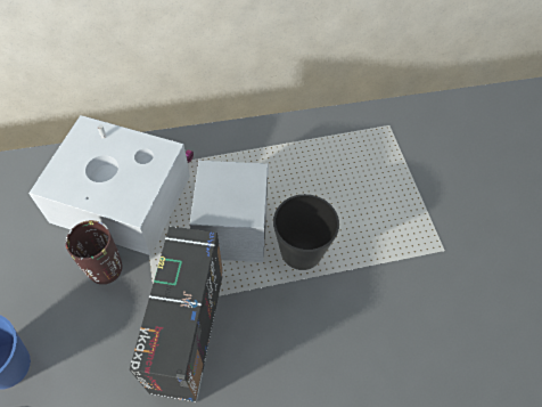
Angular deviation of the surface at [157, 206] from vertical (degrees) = 1
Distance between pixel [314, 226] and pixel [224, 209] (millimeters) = 136
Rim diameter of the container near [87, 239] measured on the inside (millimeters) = 50
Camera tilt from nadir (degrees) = 31
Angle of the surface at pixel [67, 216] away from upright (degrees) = 0
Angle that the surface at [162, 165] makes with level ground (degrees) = 0
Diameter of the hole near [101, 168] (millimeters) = 43
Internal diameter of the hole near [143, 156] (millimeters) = 26
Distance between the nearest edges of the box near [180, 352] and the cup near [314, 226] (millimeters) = 70
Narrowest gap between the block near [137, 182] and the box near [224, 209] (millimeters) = 36
